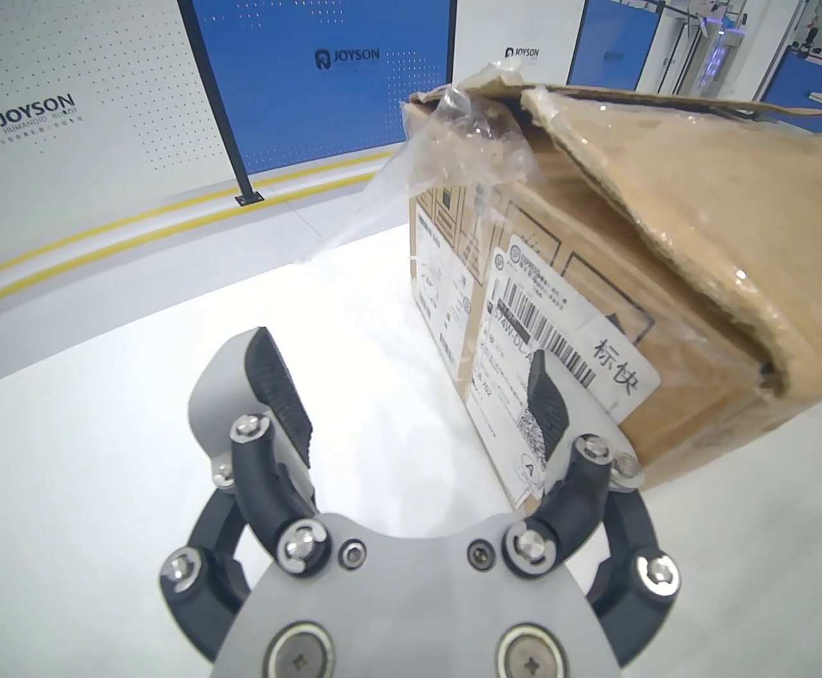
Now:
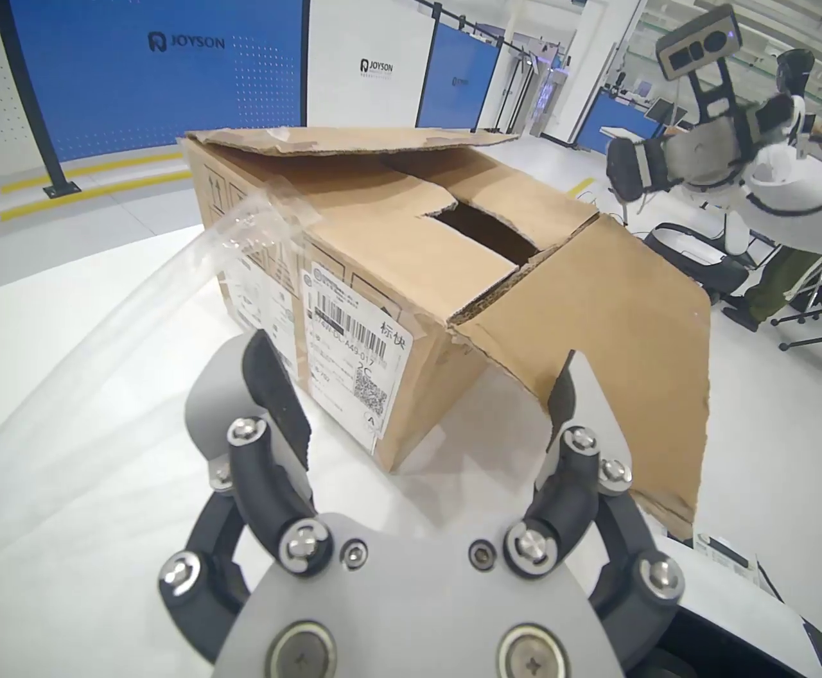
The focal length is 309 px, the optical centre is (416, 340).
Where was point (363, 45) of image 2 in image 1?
[509, 31]
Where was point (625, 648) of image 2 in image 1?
on the gripper
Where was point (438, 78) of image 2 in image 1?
[589, 54]
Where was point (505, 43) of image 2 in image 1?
[666, 7]
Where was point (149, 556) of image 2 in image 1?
hidden
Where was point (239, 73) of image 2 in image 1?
[391, 80]
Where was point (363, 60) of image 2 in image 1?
[508, 49]
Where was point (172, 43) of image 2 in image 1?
[335, 59]
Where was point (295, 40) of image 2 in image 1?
[442, 39]
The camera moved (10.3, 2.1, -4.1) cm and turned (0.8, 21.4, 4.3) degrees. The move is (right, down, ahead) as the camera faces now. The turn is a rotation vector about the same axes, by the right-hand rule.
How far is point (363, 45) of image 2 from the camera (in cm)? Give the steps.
In image 1: (509, 31)
Lens distortion: too large to triangulate
Depth by eye ≈ 218.2 cm
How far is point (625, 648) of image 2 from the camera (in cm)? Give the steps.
In image 1: it moves with the camera, so can't triangulate
Depth by eye ≈ 4.9 cm
